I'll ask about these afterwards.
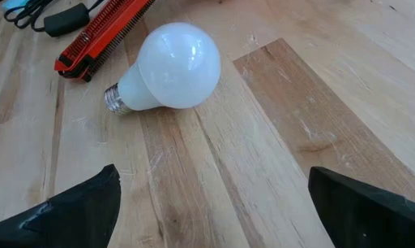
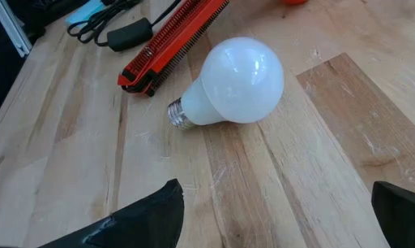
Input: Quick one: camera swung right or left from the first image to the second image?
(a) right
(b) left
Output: (b) left
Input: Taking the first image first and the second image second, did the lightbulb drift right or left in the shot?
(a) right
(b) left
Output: (a) right
